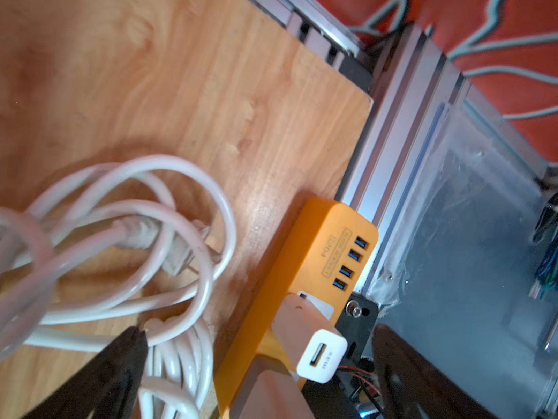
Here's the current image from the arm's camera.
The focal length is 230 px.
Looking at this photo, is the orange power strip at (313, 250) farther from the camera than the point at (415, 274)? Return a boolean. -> False
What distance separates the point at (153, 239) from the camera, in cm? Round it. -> 11
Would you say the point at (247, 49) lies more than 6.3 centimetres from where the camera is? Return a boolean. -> True
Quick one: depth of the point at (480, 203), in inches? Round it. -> 11
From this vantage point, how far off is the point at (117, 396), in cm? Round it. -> 8
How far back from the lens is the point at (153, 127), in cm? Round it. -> 13
